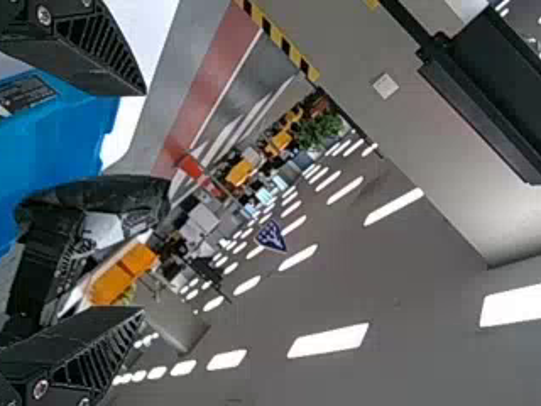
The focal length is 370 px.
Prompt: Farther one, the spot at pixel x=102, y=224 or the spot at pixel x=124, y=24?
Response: The spot at pixel x=124, y=24

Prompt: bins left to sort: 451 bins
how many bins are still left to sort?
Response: 451 bins

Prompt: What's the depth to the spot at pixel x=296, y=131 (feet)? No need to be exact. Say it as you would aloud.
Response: Thirty-seven feet

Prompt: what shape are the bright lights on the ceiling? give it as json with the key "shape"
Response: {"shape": "long rectangle"}

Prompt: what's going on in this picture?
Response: it's a tilted view of a big indoor workspace with rows of bright ceiling lights, a cluttered area with orange items and plants in the distance, and black gripper parts and something blue on the left.

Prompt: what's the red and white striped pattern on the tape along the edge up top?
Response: it's yellow and black, not red and white

